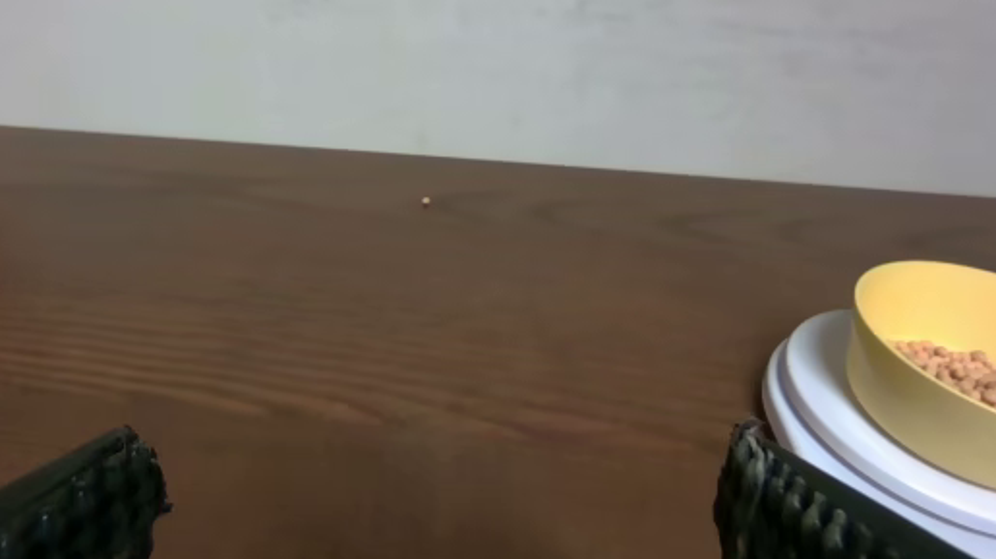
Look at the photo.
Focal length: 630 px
How far ahead, along the approach direction, is the bowl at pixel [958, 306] from the gripper fingers?
[1] 33.1 centimeters
[2] 19.8 centimeters
=> [2] 19.8 centimeters
How much left-right adjustment before the fingers are lined up with the bowl?
[1] right 25.8 centimeters
[2] left 25.8 centimeters
=> [1] right 25.8 centimeters
